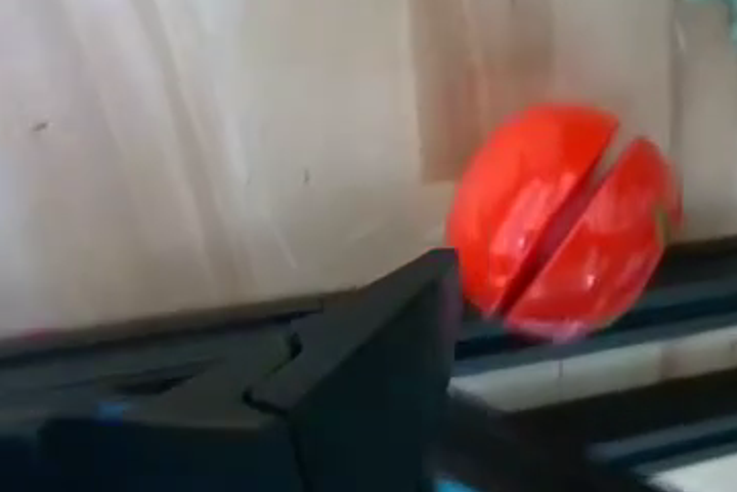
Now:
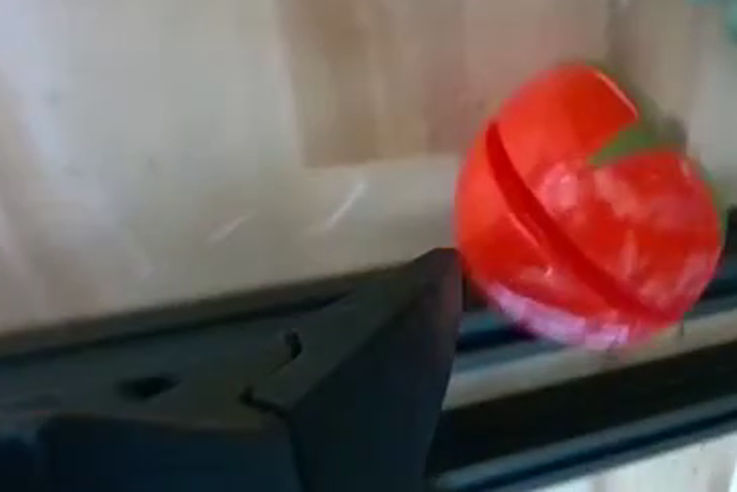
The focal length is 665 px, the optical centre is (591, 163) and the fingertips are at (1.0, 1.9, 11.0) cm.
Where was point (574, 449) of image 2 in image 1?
[627, 450]
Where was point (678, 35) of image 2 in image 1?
[727, 75]
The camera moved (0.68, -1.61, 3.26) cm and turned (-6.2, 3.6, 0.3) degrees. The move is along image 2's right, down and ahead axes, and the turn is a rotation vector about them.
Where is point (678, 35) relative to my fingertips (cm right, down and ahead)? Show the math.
Match in image 1: (727, 75)
Lens distortion: small
Without the rotation = (727, 75) rotated by (6.2, -3.6, -0.3) degrees = (686, 1)
Disparity in y = 1 - 35 = -34 px
Pixels from centre = 1 - 163 = -162 px
Depth = (focal length * move down - pixels from centre * move ahead) / disparity = (665 * (-1.61) - (-162) * 3.26) / (-34) = (-1070.65 - (-528.12)) / (-34) = -542.53 / (-34) = 16.0 cm
Right of the camera = (x - centre x) * depth / focal length = (678 - 591) * 16.0 / 665 = 2.1 cm
Down from the camera = (y - centre y) * depth / focal length = (35 - 163) * 16.0 / 665 = -3.1 cm
From the fingertips = (right, down, depth) - fingertips = (2.1, -3.1, 16.0) - (1.0, 1.9, 11.0) = (1.1, -5.0, 5.0) cm
Between the fingers? no
